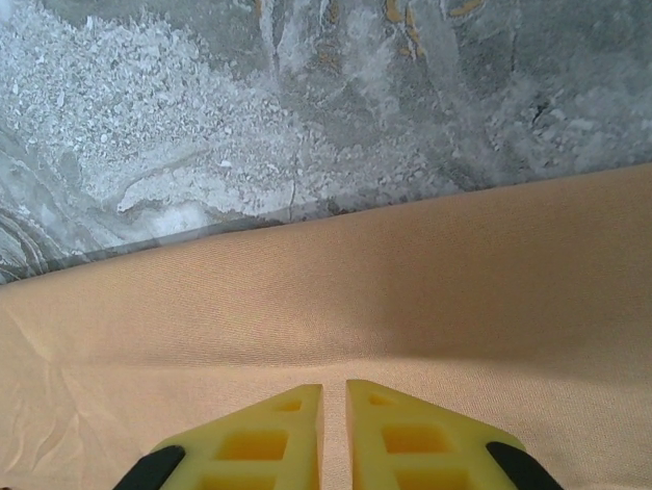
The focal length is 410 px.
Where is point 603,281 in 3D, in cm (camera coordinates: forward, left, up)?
(8.3, -5.7, -0.8)

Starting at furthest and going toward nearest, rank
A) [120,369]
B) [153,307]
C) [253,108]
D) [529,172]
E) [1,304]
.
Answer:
[1,304] → [120,369] → [153,307] → [253,108] → [529,172]

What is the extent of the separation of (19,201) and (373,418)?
16.8cm

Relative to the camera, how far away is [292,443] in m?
0.065

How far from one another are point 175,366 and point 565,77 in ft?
0.500

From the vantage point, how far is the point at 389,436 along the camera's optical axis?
0.227ft

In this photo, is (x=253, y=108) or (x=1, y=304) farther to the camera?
(x=1, y=304)

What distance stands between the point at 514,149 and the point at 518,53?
0.059 ft

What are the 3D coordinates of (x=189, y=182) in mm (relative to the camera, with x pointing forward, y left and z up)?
(122, 41, 19)

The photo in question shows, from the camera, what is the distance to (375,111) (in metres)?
0.092

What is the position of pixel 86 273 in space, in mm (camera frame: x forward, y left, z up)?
(158, 94, -11)

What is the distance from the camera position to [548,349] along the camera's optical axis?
3.61 inches

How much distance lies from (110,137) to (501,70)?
11.5 centimetres

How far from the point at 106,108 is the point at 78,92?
1.2 cm

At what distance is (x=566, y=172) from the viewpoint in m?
0.080

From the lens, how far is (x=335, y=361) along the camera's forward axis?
0.118 metres

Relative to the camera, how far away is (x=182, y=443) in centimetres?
6.6

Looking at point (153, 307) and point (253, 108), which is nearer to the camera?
point (253, 108)

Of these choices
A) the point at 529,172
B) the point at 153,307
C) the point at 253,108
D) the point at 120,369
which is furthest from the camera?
the point at 120,369

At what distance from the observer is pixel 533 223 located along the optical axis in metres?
0.083

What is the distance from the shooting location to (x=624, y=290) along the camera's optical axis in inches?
3.24

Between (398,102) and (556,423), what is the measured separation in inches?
3.39

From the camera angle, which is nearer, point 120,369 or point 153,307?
point 153,307
